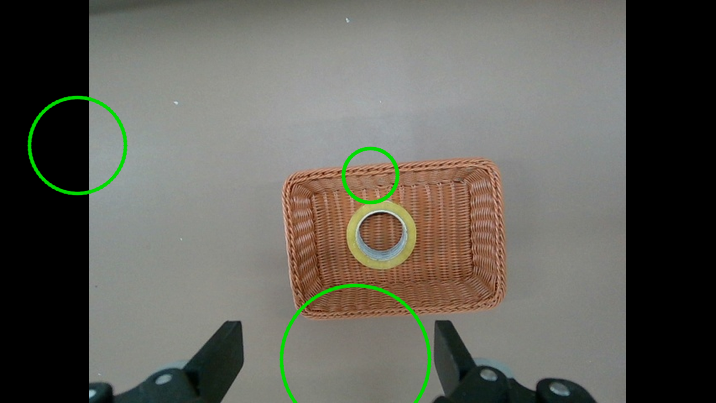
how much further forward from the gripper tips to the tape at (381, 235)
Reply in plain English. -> 40.8 cm more.
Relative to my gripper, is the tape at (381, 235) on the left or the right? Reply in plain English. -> Right, that's it.
